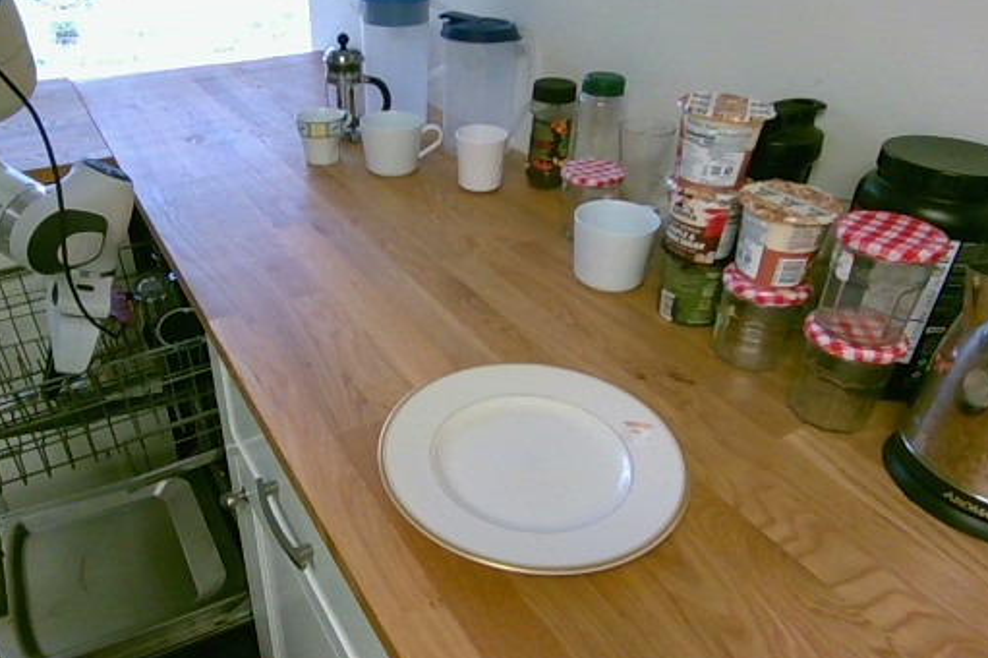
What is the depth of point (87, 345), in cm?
95.2
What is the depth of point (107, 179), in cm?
91.7
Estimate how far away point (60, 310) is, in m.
0.926
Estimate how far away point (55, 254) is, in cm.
85.9
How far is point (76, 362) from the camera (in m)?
0.954
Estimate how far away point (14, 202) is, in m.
0.850
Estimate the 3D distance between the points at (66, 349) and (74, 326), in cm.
3.2
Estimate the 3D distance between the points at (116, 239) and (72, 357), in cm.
16.2
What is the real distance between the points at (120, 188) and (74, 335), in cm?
19.5
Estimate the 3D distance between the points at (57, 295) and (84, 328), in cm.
5.2
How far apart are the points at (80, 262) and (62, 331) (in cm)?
9.7
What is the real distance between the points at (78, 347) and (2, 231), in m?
0.172
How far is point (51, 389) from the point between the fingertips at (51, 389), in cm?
1.3
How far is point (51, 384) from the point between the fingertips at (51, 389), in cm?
2.2
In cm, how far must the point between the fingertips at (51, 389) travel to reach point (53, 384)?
2.2
